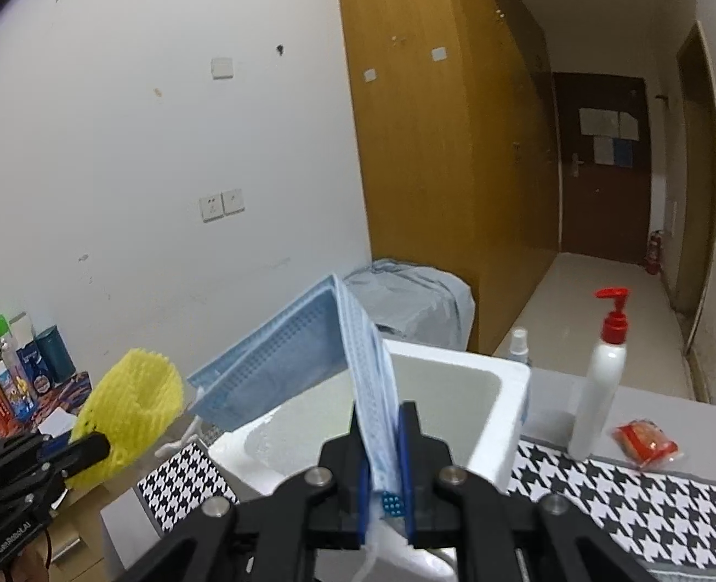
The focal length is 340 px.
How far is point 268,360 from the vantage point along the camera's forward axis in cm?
14.1

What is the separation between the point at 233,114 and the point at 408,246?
994 mm

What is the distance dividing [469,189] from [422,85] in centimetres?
50.6

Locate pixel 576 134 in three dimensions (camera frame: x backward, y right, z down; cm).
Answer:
(-270.6, 222.9, -172.3)

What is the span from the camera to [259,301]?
1286mm

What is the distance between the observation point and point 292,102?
48.70 inches

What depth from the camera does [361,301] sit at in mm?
1402

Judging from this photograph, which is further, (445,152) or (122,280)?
(445,152)

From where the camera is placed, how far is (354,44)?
4.372 feet

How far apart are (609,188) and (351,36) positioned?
297.2 cm

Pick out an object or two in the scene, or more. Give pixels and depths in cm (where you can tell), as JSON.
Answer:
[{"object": "small red packet", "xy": [646, 442], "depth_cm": 24.7}, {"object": "white pump bottle", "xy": [600, 385], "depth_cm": 25.1}, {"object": "blue face mask", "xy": [295, 357], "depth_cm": 14.8}, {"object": "table", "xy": [657, 500]}]

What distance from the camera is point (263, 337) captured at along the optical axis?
139mm

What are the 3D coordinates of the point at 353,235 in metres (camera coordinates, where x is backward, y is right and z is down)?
(-1.646, -0.025, -0.276)

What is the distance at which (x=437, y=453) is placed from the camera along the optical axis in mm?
84

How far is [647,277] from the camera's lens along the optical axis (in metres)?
2.388

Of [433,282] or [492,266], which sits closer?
[433,282]

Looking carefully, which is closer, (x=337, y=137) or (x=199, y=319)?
(x=199, y=319)

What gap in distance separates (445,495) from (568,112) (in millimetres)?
3914
